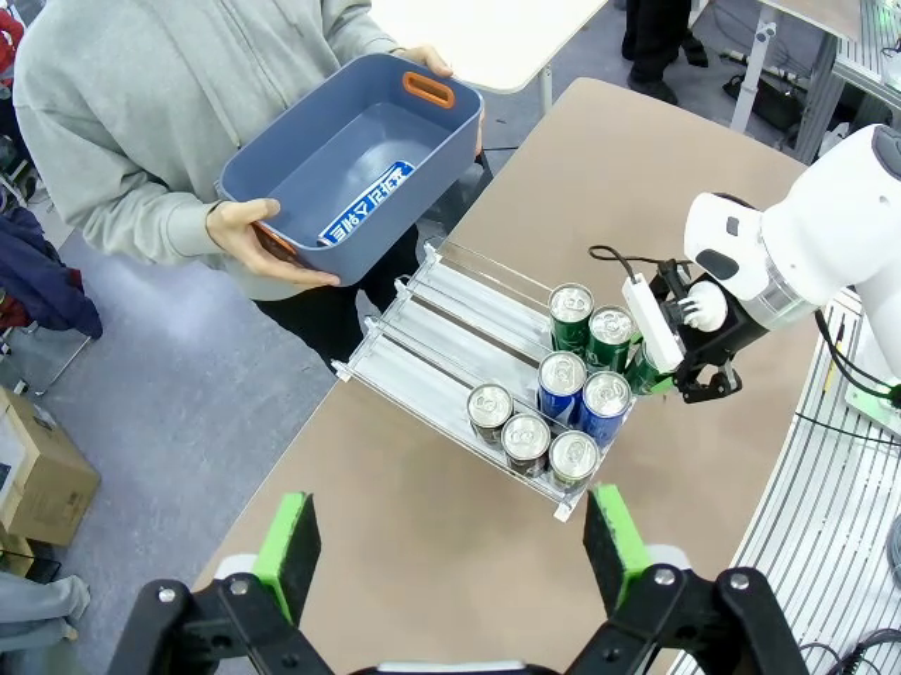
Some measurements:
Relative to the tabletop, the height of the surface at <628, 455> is 0 cm.
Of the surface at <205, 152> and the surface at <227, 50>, the surface at <227, 50> is higher.
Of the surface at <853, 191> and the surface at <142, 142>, the surface at <142, 142> is lower.
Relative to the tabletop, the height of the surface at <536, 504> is 0 cm.
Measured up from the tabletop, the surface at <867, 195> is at 43 cm.
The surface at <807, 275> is 36 cm above the tabletop.
